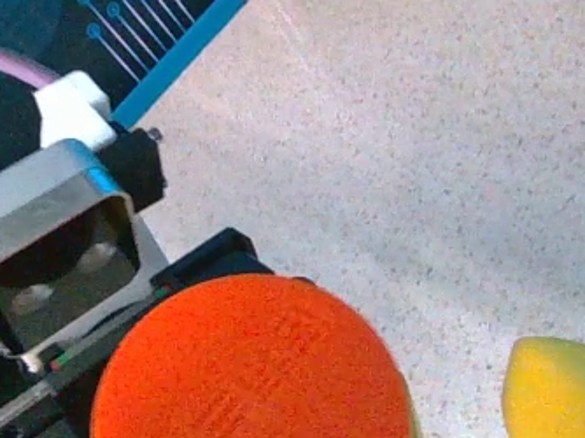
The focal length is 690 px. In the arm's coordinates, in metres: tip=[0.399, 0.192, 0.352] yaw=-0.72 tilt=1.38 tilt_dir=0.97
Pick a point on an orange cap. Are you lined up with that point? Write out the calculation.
Orange cap: pixel (254, 414)
Spot straight below the gripper: (267, 421)
Error right in the image: about -0.001 m
Error up in the image: about 0.002 m
Image right, in the arm's axes = (cos(yaw), sin(yaw)) = (cos(-0.72), sin(-0.72)) = (0.752, -0.659)
Image up, in the arm's axes = (-sin(yaw), cos(yaw)) = (0.659, 0.752)
Move = error right * image right + error up * image up = -0.001 * (0.752, -0.659) + 0.002 * (0.659, 0.752) = (0.001, 0.002) m
New position = tip + move = (0.399, 0.192) + (0.001, 0.002) = (0.400, 0.194) m
Distance to move = sqrt(0.001^2 + 0.002^2) = 0.002 m
Lined up (within 0.02 m)? 0.002 < 0.02, so yes
